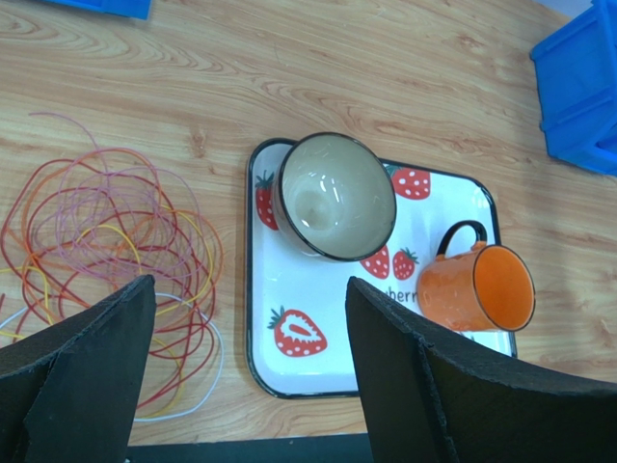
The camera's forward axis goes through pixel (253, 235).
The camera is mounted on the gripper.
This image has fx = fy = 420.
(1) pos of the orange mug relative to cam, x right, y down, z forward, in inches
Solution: 8.2, 2.0, 17.1
